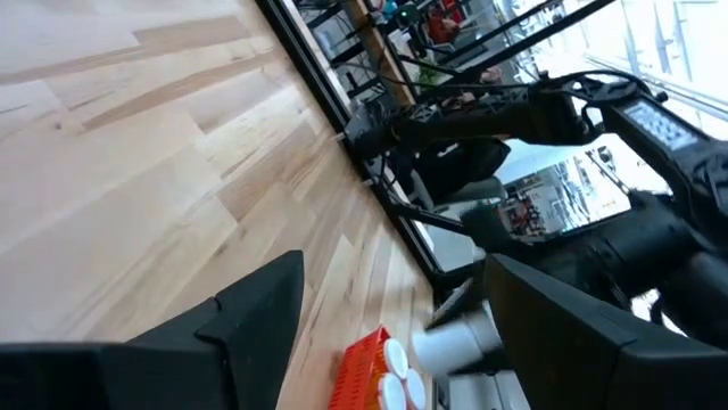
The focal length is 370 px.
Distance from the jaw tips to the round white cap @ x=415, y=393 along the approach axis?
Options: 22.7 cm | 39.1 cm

22.7 cm

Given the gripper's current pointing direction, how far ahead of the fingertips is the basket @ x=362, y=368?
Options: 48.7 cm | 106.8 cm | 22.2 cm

22.2 cm

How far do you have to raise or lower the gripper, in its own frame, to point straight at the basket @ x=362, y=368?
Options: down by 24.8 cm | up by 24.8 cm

down by 24.8 cm

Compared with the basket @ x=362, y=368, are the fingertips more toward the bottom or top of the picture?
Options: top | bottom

top

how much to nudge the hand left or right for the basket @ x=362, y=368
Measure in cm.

Left by 1.6 cm.

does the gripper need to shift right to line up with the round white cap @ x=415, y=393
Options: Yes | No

Yes

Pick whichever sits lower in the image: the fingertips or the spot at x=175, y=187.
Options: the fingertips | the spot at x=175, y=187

the fingertips

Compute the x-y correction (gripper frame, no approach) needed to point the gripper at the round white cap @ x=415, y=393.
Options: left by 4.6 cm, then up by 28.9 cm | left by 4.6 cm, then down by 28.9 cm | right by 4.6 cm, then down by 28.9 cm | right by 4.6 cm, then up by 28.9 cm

right by 4.6 cm, then down by 28.9 cm

